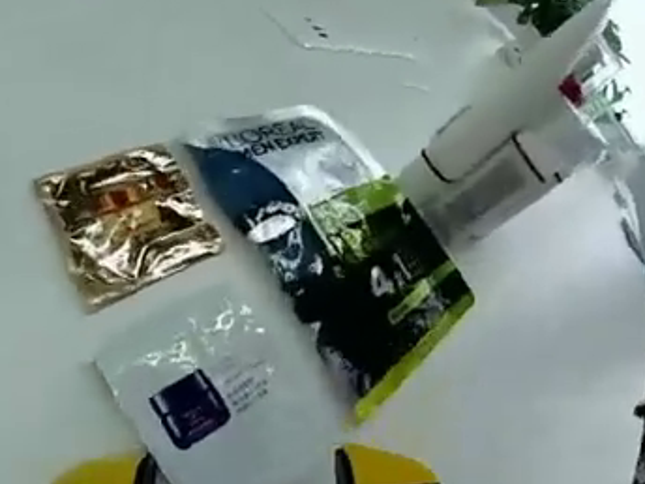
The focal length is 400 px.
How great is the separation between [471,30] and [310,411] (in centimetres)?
95.6

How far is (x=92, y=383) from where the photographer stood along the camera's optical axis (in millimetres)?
110

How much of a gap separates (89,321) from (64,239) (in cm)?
3.5

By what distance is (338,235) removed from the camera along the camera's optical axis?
0.638 feet

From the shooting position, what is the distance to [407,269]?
0.208 meters

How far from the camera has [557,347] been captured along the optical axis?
288 mm

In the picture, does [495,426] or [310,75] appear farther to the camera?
[310,75]

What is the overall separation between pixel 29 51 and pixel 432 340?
0.896 feet

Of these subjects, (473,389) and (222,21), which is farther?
(222,21)

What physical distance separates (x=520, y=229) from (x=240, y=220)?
0.923 feet

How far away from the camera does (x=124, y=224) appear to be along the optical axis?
0.144 metres

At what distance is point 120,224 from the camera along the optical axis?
143 millimetres

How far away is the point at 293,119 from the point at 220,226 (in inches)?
3.76

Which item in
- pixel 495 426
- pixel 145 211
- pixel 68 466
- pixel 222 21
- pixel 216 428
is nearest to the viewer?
pixel 68 466

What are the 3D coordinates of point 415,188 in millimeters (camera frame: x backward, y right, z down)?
(-233, 56, -32)

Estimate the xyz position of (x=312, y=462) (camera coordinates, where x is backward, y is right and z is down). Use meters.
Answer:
(-0.138, -0.001, 0.085)

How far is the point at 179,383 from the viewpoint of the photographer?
12.7 cm

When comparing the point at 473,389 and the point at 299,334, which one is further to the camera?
the point at 473,389

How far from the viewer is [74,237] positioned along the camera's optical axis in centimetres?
13.0

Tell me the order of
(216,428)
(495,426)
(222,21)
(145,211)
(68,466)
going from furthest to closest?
(222,21) → (495,426) → (145,211) → (216,428) → (68,466)

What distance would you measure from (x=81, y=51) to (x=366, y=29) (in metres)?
0.318

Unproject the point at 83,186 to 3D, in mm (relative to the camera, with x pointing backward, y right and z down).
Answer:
(-142, -97, -25)

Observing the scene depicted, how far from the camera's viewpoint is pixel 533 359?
0.257 metres
